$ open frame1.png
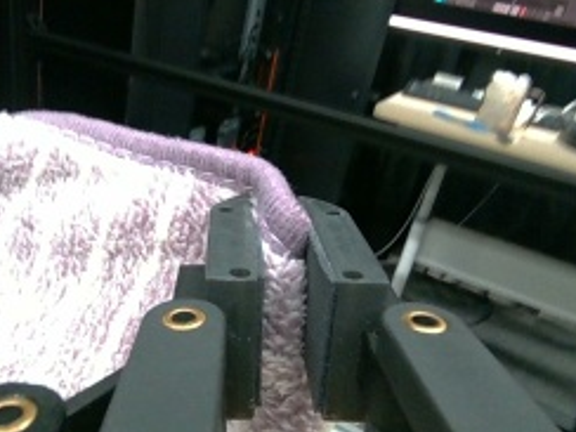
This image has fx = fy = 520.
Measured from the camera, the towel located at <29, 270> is 13 centimeters away.
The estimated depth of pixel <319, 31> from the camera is 172 centimeters.
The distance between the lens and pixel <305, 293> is 9 centimeters.
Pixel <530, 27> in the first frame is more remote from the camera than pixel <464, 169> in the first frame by 38 centimeters.
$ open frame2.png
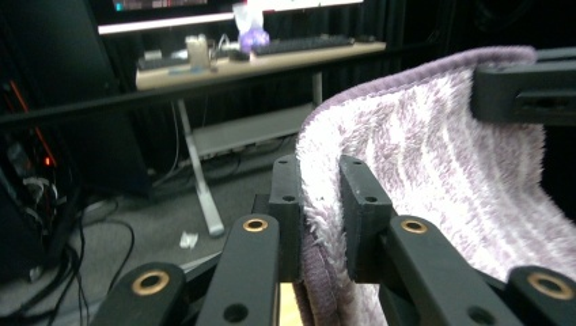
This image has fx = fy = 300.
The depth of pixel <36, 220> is 127 centimeters.
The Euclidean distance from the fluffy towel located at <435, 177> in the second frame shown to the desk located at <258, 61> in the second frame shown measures 110 centimeters.
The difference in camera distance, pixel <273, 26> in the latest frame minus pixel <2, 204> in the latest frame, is 64 centimeters.
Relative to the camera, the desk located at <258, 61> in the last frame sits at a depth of 114 centimeters.
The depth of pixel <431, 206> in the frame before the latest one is 149 centimeters.
